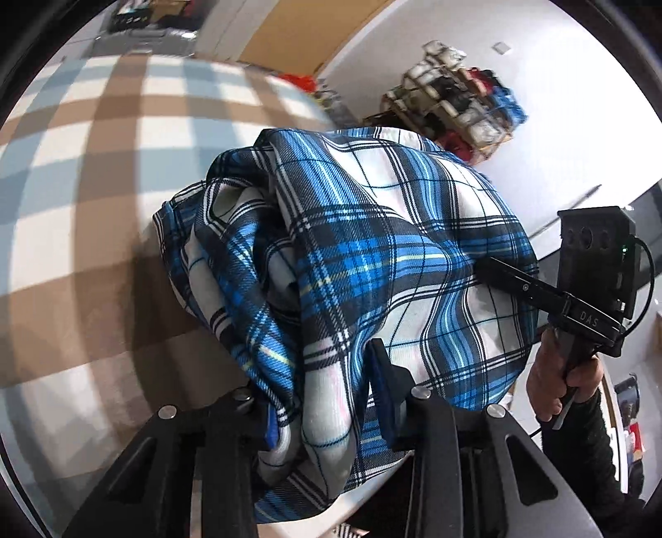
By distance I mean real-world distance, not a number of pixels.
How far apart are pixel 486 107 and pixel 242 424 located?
4.753 ft

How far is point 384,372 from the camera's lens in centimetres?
10.2

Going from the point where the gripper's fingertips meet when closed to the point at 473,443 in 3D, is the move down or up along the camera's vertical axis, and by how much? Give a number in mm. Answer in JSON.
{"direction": "down", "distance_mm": 23}

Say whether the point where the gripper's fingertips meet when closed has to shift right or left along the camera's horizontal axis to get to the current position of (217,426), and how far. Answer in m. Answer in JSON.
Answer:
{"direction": "left", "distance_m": 0.038}

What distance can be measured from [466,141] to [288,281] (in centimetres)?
135.8

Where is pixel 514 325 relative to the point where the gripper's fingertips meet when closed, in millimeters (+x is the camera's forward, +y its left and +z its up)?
(43, -153, 2)

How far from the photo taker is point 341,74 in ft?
4.979

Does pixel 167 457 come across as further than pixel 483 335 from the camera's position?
No

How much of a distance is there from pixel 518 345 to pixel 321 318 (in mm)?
180

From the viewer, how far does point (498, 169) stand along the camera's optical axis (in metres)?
1.105

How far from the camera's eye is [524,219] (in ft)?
3.558

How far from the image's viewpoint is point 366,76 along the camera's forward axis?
1.411 m

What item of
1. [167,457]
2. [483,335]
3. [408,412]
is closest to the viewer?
[167,457]

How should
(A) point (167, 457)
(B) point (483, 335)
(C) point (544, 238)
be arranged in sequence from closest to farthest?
(A) point (167, 457), (B) point (483, 335), (C) point (544, 238)

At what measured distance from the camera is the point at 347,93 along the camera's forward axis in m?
1.555

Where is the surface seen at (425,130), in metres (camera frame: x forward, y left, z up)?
(1.120, -0.505, 0.831)

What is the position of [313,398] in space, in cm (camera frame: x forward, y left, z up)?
(9.4, 0.7, -4.4)

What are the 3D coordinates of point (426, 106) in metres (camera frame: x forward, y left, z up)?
(1.065, -0.512, 0.965)

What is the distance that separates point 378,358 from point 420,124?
1.433 meters

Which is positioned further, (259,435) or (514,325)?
(514,325)

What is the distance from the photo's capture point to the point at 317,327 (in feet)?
0.317

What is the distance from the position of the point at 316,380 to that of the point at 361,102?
1.996 metres

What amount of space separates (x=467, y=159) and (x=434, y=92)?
0.391 metres

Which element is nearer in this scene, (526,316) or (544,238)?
(526,316)

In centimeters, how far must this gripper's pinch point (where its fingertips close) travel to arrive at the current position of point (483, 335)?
12.2

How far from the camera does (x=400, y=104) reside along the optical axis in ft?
3.614

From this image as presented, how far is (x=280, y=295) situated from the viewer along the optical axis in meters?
0.103
